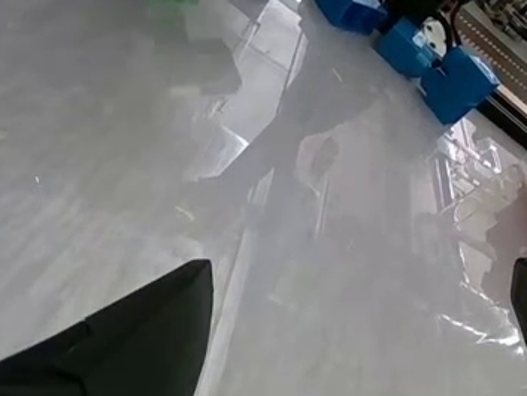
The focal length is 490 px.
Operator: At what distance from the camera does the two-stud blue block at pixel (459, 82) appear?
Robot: That's 0.490 metres.
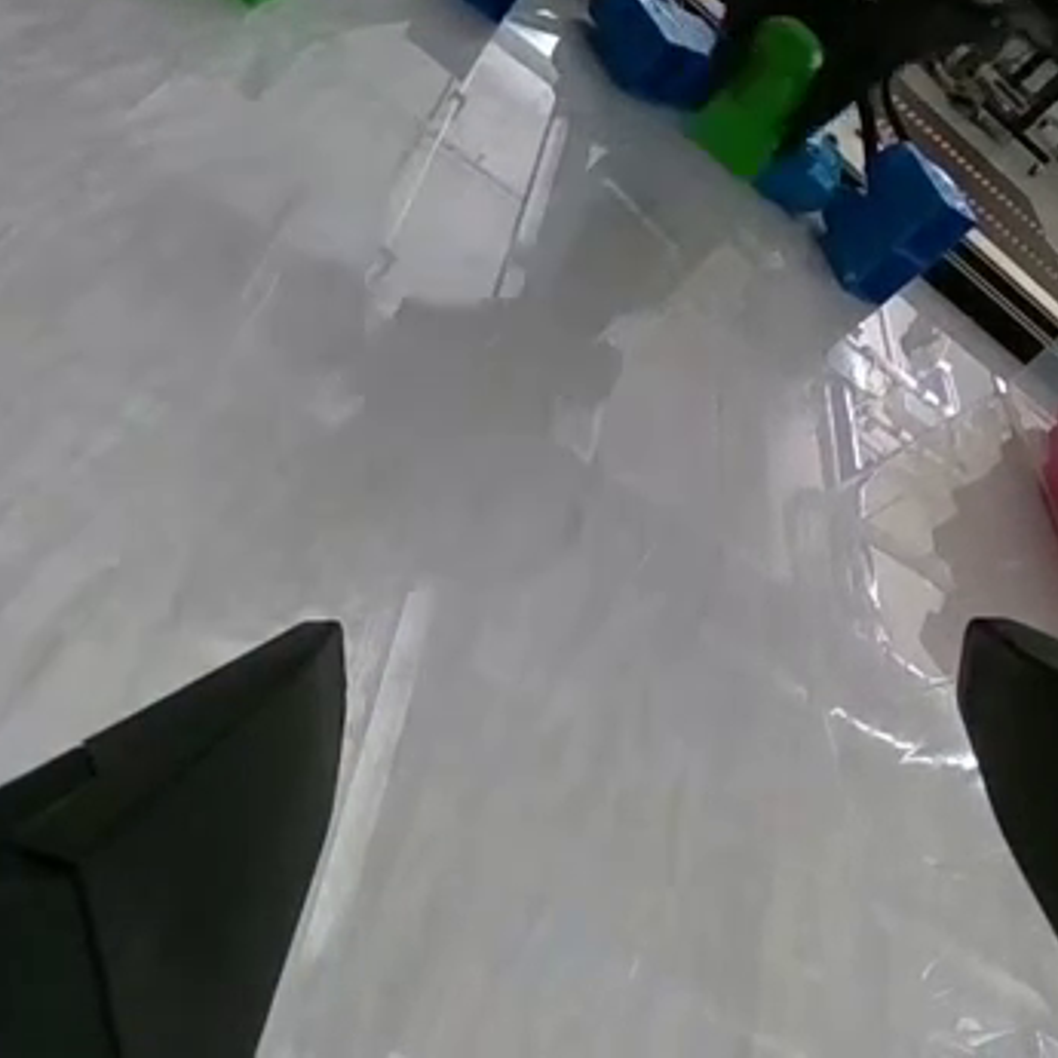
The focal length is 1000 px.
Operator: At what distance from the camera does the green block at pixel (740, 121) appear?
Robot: That's 0.480 metres.
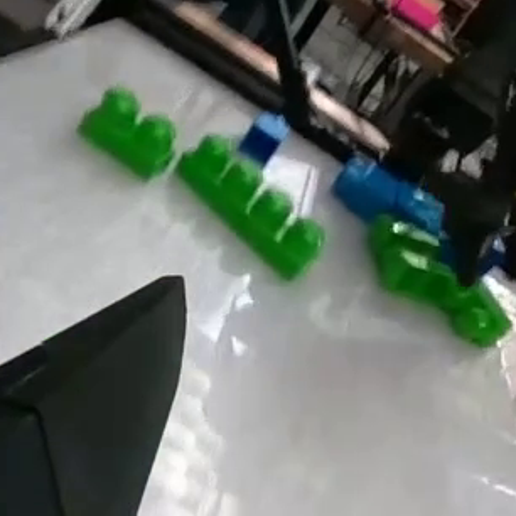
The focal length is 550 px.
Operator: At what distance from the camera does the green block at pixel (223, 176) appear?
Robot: That's 0.414 metres.
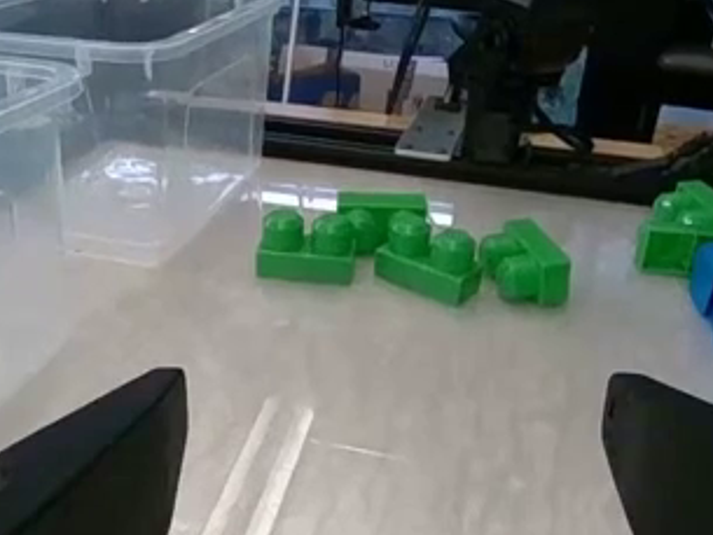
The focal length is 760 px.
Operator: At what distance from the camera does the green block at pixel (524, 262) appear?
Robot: That's 0.464 metres.
